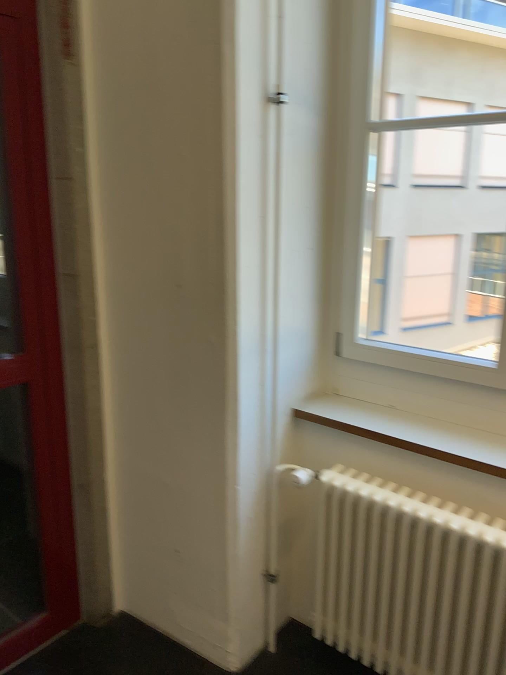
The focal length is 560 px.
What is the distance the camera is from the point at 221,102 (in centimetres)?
152

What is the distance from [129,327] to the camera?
188 centimetres

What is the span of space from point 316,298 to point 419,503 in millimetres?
793

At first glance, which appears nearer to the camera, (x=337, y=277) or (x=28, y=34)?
(x=28, y=34)

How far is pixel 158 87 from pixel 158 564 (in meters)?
1.61

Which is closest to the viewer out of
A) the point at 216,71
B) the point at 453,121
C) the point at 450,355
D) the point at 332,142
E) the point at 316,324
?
the point at 216,71

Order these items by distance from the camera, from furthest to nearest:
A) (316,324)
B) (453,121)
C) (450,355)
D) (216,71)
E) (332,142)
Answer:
(316,324)
(332,142)
(450,355)
(453,121)
(216,71)

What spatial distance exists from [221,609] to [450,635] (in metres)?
0.74

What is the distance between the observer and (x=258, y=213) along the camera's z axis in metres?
1.72

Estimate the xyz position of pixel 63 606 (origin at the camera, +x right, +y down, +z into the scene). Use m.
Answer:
(-0.71, 1.04, 2.11)

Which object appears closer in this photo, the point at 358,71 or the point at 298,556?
the point at 358,71

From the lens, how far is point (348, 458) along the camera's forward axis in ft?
6.16

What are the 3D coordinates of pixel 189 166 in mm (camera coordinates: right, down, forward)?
(-178, -468, 1604)

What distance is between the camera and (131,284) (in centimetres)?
184

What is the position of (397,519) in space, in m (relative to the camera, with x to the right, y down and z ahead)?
(0.43, 0.55, 1.64)

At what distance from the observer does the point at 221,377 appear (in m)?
1.71

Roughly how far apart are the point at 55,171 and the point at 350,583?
1.62 m

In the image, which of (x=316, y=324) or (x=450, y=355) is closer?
(x=450, y=355)

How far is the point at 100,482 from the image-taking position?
81.8 inches

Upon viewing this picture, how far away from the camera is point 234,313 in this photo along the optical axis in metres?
1.69

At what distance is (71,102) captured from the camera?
1771 mm

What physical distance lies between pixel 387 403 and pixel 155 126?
1189 millimetres

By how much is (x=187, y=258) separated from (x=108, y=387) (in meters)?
0.62
